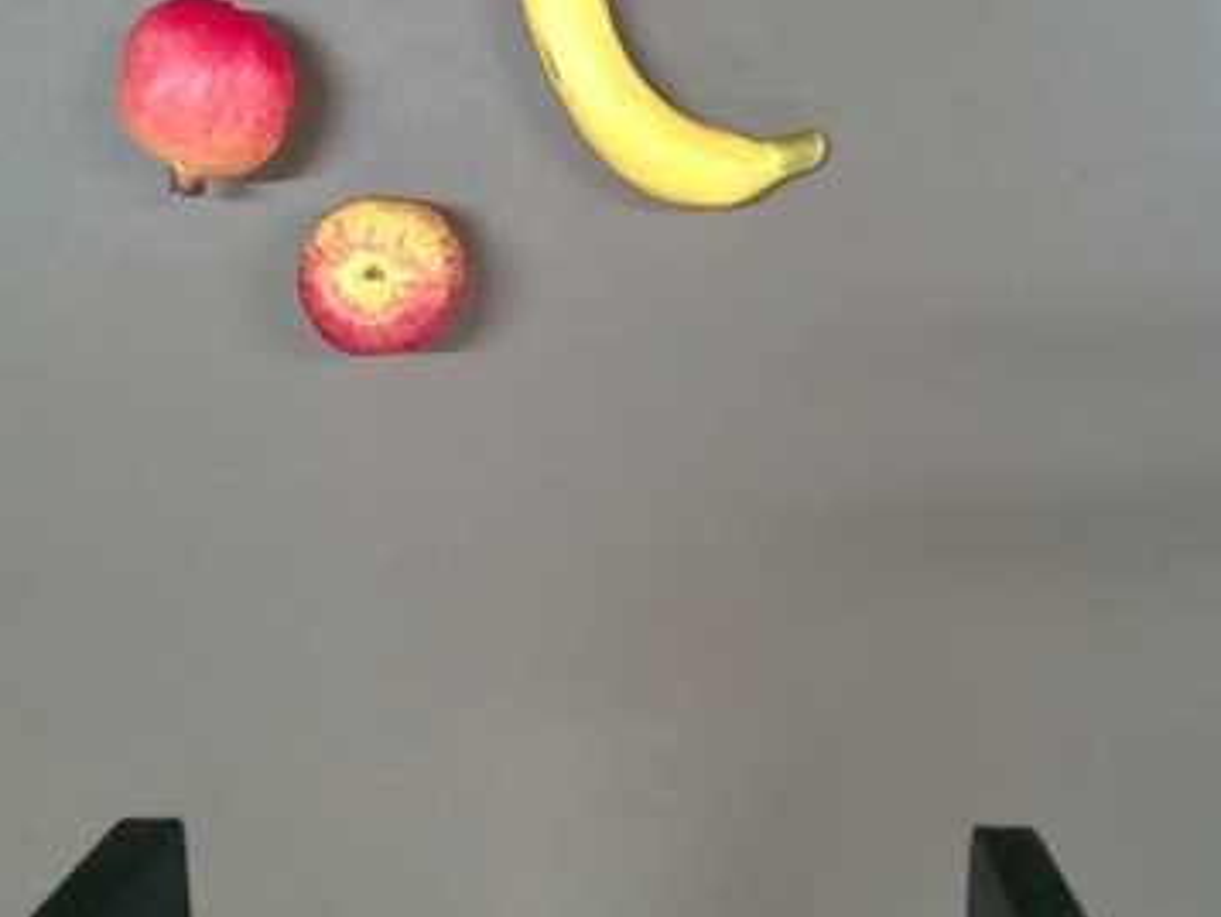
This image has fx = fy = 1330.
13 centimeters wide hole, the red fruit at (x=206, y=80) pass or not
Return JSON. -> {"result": true}
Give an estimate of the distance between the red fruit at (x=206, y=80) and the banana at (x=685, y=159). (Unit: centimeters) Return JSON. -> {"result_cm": 20.9}
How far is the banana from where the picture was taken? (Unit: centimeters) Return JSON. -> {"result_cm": 59.5}
